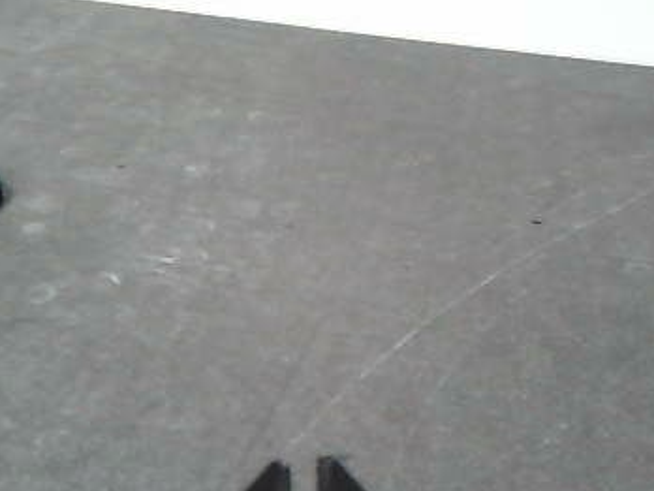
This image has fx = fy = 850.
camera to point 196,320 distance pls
35.1 cm.
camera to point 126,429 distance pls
29.2 cm.
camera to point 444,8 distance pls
69.9 cm.
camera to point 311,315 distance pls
36.2 cm.
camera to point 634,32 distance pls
69.3 cm.
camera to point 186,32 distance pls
67.0 cm.
